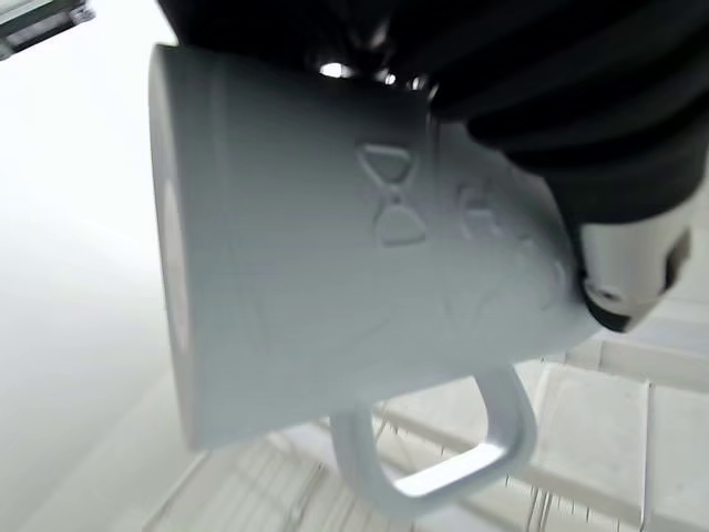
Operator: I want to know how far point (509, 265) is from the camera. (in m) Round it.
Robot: 0.08 m
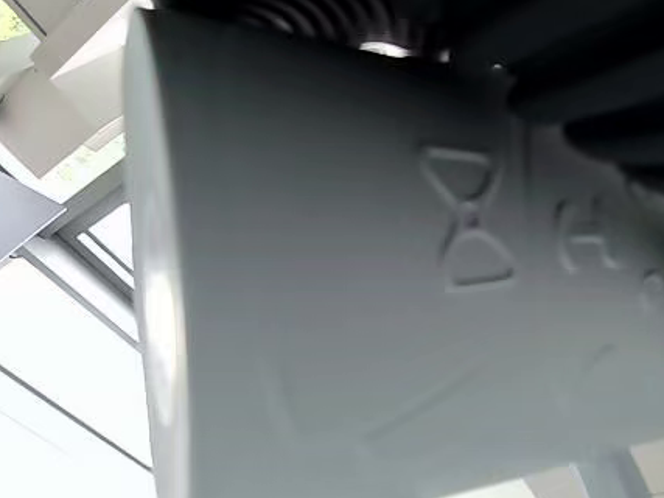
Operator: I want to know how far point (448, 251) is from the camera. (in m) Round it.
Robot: 0.06 m
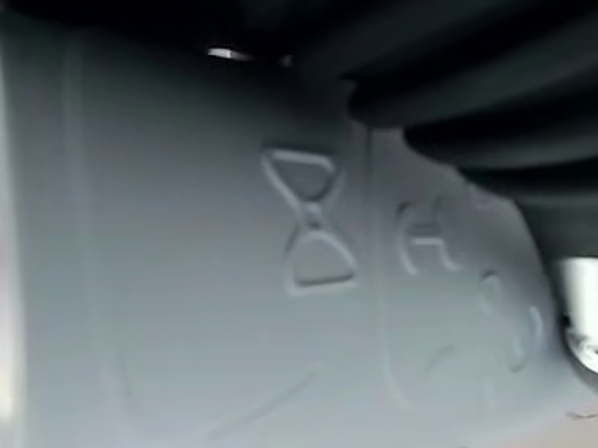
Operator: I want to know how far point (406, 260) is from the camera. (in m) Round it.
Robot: 0.07 m
